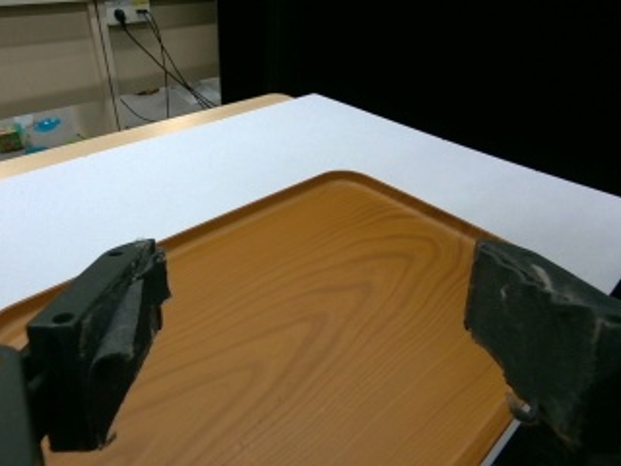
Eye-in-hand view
(1) From the camera, how far is the surface at (453,185)? Roughly is fine.
Solution: 19 inches
(2) Quick one: depth of the surface at (179,78)? Roughly is fine.
Solution: 61 inches
(3) Is the surface at (268,133) farther from the camera than the surface at (567,437), or is it the other way around?
Solution: the surface at (268,133)
(4) Taking the surface at (321,327) as the closer one, how much farther is the surface at (295,199)? Roughly is fine.
Solution: 5 inches
(5) How far from the surface at (567,437) is the surface at (162,414)? Roughly is fine.
Solution: 9 inches
